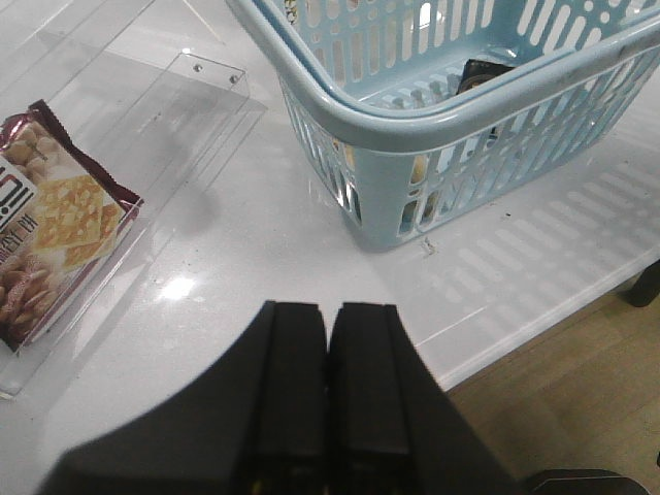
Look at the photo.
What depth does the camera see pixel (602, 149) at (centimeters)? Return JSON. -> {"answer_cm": 47.1}
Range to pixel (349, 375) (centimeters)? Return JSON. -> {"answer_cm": 8.6}
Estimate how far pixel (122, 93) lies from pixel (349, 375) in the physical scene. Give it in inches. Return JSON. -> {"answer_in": 21.4}
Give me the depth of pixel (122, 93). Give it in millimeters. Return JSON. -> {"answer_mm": 549}
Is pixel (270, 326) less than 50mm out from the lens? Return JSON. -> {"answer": false}
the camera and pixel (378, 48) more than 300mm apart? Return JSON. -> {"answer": true}
